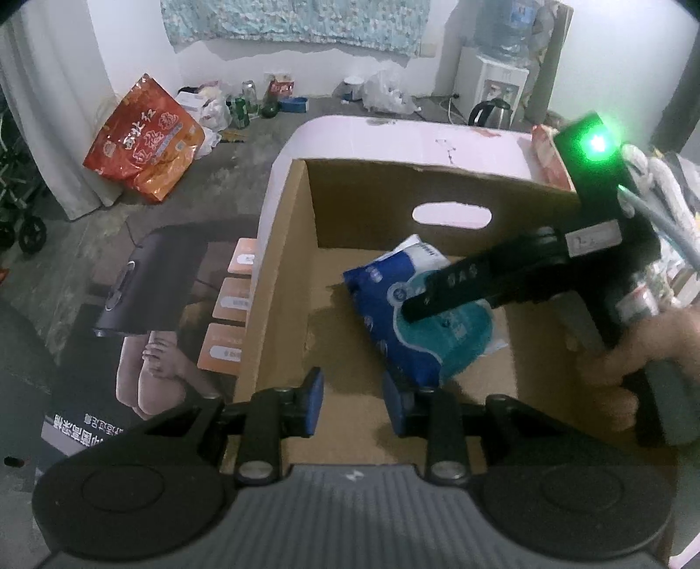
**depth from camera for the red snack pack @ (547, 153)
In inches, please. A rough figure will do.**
17 inches

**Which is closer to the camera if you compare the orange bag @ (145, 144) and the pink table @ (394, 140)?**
the pink table

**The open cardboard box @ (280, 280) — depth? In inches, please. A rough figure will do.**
8 inches

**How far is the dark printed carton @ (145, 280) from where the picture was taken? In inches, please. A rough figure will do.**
15 inches

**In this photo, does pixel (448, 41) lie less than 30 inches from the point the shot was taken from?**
nope

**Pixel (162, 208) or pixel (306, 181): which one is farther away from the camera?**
pixel (162, 208)

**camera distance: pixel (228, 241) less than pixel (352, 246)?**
nope

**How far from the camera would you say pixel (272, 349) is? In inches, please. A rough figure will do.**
7 inches

